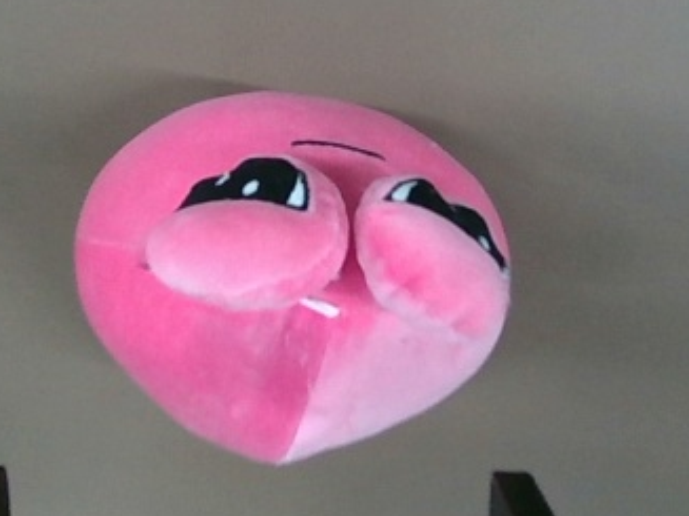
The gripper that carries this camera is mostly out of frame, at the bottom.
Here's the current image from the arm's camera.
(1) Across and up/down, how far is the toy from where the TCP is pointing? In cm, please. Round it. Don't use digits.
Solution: one centimetre to the right, then three centimetres up
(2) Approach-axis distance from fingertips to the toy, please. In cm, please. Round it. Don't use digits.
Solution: seven centimetres
